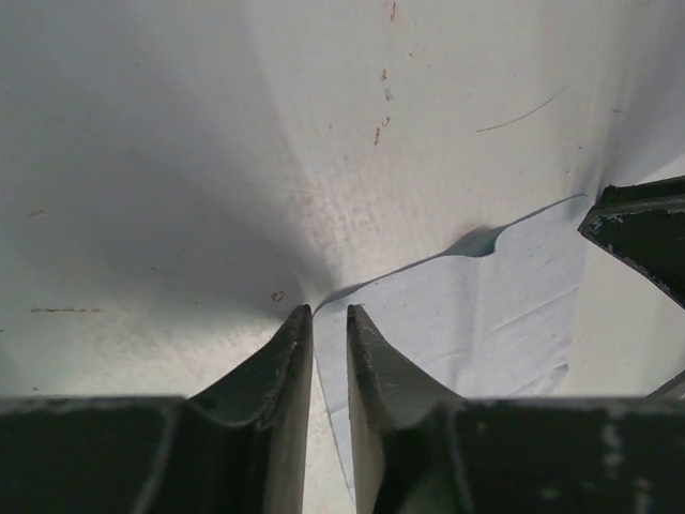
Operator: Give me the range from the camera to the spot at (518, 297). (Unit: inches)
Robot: Depth: 7.9 in.
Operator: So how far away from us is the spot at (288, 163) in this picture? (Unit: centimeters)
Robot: Looks like 12.2 cm.
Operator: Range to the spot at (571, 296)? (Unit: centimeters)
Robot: 22.1 cm from the camera.
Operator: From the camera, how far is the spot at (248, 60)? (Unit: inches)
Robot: The depth is 4.2 in.
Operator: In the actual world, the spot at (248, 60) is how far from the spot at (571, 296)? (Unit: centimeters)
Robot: Around 18.5 cm.
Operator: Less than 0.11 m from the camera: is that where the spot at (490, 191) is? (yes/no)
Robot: no
